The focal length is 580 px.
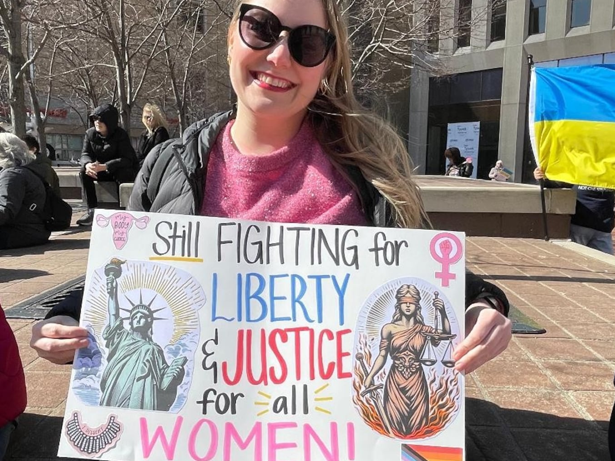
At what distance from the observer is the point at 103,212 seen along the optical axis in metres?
1.62

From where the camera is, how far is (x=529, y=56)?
8.07 metres

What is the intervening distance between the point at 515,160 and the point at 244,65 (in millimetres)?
23139

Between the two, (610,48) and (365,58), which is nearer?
(365,58)

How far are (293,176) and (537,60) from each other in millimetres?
23745

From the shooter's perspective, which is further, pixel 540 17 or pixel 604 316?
pixel 540 17

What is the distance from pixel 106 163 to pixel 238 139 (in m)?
7.46

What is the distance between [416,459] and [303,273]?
57 cm

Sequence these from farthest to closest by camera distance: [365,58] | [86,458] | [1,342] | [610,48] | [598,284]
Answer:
1. [610,48]
2. [365,58]
3. [598,284]
4. [1,342]
5. [86,458]

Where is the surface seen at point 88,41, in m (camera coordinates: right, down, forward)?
(-6.37, -5.49, 16.84)

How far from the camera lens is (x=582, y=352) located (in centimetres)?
365

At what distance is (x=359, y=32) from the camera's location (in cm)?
1250

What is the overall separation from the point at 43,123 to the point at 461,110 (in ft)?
56.3

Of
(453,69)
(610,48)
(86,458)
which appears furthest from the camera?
(453,69)

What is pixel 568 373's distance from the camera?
10.8 ft

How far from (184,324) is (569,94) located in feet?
21.1

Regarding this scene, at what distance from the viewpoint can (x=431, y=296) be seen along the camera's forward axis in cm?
158

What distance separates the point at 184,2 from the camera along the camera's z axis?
13.2m

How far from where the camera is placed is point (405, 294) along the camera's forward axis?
159 centimetres

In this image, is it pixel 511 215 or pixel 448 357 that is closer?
pixel 448 357

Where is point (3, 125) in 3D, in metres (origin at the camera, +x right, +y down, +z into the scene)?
(-5.54, -1.91, 10.52)

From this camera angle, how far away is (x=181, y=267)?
162 cm

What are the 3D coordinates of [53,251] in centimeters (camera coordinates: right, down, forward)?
(-307, 26, 696)
